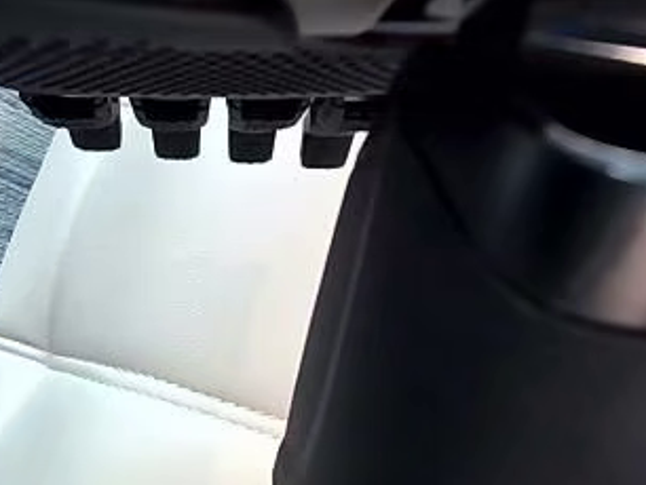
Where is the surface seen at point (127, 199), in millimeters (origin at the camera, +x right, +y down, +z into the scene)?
(-111, -24, 344)

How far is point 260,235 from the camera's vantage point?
1.047 ft

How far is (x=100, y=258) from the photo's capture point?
1.119 ft

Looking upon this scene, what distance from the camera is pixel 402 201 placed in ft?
0.19

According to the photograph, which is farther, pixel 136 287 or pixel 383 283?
pixel 136 287

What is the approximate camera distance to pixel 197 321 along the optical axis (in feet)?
1.01

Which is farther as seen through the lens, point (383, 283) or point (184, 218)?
point (184, 218)

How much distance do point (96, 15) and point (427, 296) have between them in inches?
1.50

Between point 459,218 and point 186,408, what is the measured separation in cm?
27.1

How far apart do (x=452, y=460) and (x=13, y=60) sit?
64mm

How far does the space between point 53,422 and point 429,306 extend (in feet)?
1.04

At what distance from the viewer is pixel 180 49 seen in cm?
6.3

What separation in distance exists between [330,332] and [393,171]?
1.9 cm

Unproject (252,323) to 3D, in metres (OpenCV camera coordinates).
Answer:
(-0.036, 0.041, 0.312)

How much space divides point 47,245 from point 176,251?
5.19 inches

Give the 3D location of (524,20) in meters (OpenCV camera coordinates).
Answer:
(0.016, -0.018, 0.054)

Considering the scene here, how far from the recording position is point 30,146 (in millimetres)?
596

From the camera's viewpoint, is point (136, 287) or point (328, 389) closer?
point (328, 389)

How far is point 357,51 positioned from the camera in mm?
63

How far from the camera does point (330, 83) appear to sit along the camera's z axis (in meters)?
0.07

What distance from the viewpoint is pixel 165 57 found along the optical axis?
6.9cm
